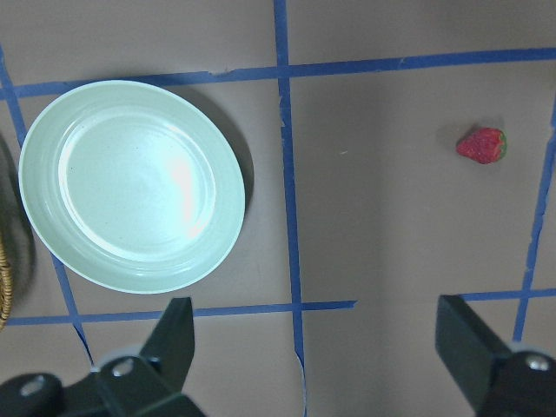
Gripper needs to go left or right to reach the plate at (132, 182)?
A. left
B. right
A.
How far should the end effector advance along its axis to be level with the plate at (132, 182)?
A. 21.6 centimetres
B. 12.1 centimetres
A.
